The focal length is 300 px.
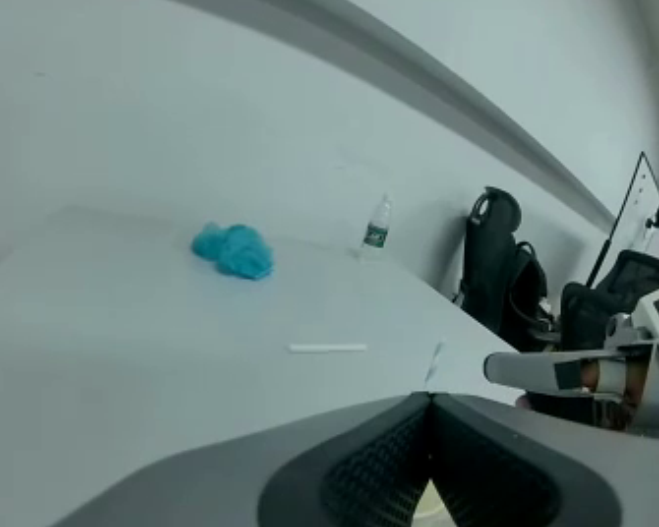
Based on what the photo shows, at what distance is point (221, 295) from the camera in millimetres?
552

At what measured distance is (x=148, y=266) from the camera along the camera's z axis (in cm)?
57.3

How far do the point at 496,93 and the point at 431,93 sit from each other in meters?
0.281

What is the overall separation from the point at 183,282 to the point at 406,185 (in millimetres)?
949

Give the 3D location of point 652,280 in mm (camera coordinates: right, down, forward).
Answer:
(776, 48, 450)

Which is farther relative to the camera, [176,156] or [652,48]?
[652,48]

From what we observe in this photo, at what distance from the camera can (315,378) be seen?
405mm

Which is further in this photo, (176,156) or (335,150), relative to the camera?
(335,150)

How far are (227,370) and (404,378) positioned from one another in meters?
0.255

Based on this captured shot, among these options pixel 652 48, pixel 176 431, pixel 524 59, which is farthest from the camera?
pixel 652 48

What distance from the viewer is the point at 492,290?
1091mm

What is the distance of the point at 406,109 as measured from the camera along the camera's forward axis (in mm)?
1061

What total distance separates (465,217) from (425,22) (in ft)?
3.104

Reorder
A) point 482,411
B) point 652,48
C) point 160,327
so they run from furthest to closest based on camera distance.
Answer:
point 652,48 > point 160,327 > point 482,411

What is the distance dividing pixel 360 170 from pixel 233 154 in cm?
45.9

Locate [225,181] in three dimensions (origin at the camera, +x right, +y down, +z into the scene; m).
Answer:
(-0.341, -0.256, 0.968)

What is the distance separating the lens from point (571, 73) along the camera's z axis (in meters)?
1.089

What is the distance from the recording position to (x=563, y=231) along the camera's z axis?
6.039ft

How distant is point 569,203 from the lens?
5.708 ft

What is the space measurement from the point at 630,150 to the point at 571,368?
3043 mm

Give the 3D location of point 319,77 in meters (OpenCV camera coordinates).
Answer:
(-0.062, -0.613, 0.918)

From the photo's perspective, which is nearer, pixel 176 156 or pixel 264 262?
pixel 264 262

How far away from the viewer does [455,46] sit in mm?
857
